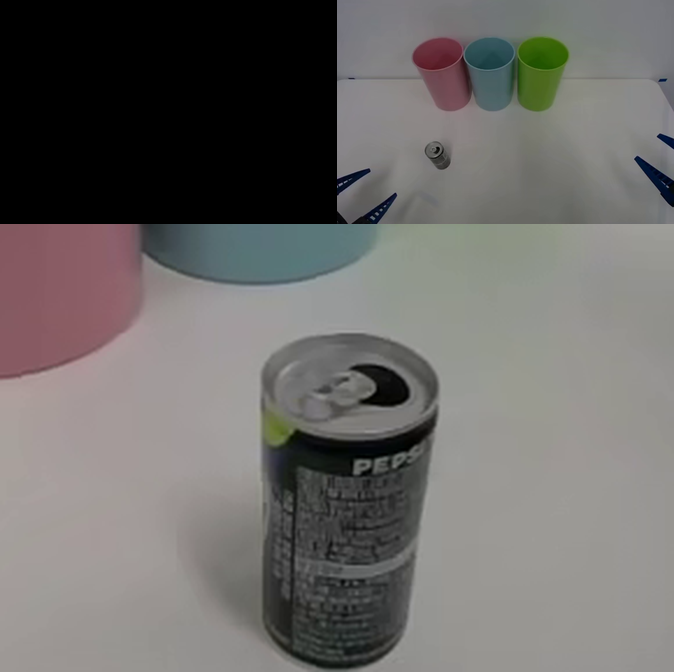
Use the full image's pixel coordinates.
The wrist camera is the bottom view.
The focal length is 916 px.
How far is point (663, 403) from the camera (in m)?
0.427
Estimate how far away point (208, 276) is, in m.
0.519
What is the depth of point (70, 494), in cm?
38.2
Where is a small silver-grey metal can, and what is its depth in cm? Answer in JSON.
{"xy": [349, 504], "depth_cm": 26.4}
